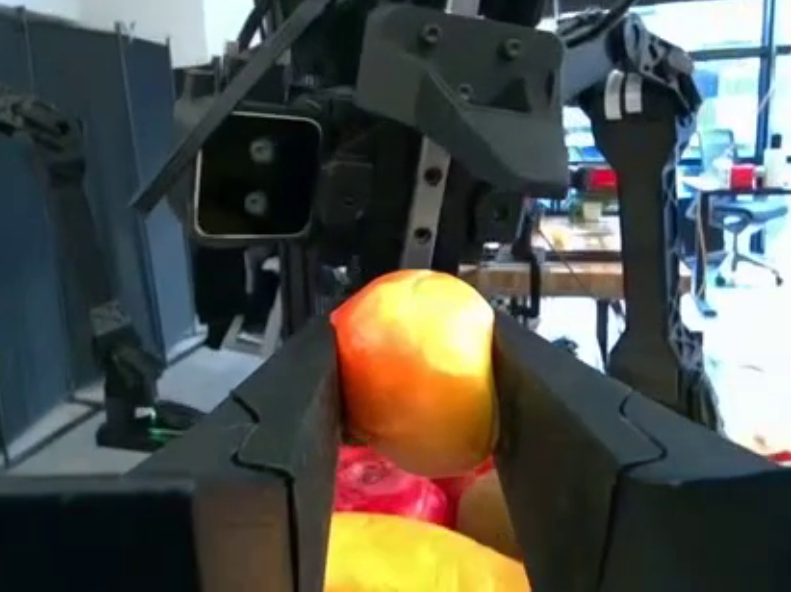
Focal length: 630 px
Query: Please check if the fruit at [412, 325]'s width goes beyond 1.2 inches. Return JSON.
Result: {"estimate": false}
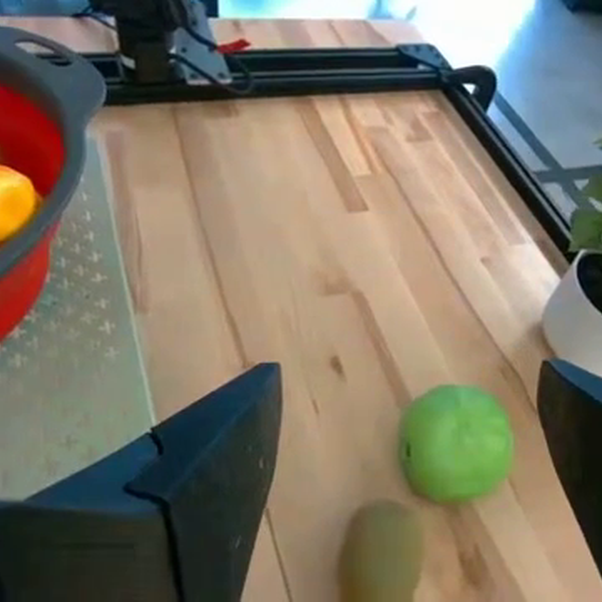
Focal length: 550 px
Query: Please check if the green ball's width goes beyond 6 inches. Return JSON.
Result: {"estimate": false}
